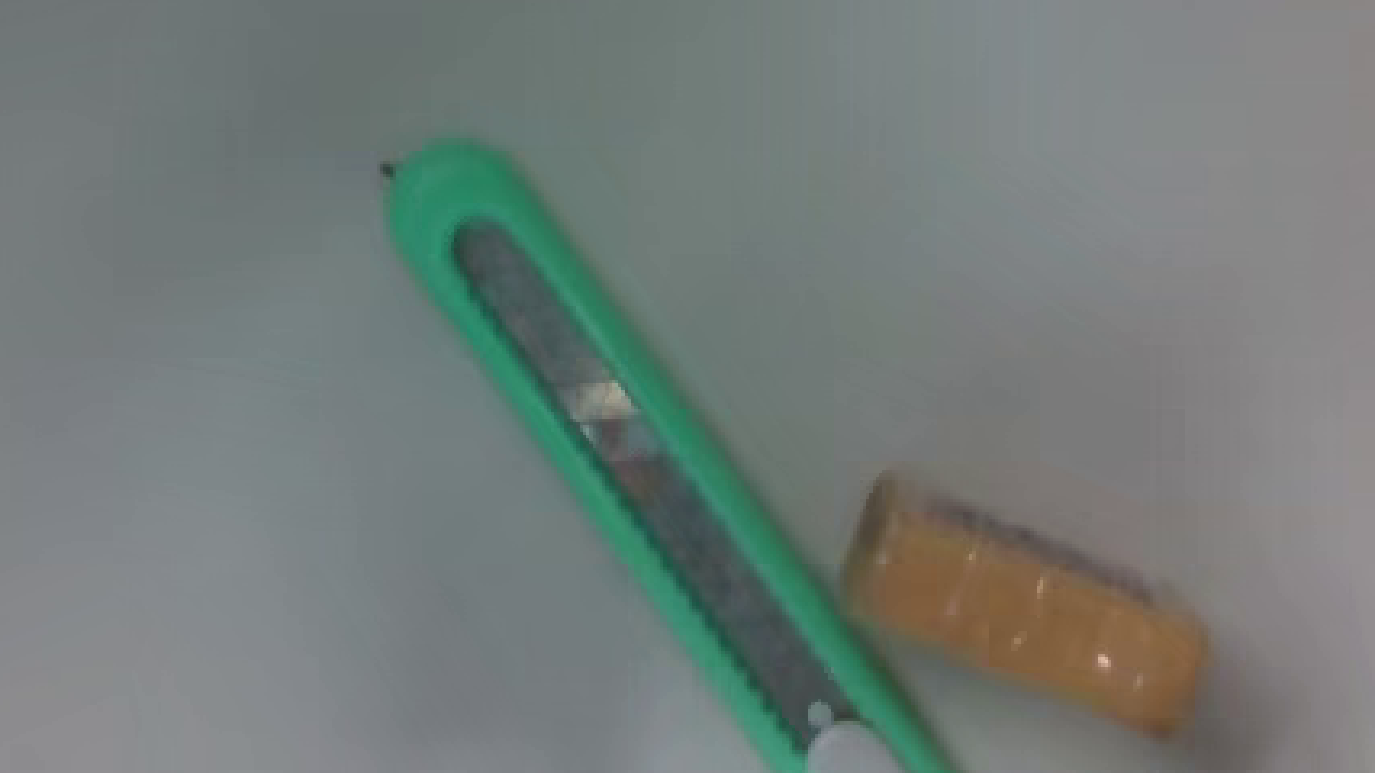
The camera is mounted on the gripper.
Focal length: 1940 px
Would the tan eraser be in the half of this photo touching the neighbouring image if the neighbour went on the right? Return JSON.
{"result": "yes"}

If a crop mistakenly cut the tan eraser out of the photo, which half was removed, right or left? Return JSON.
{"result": "right"}

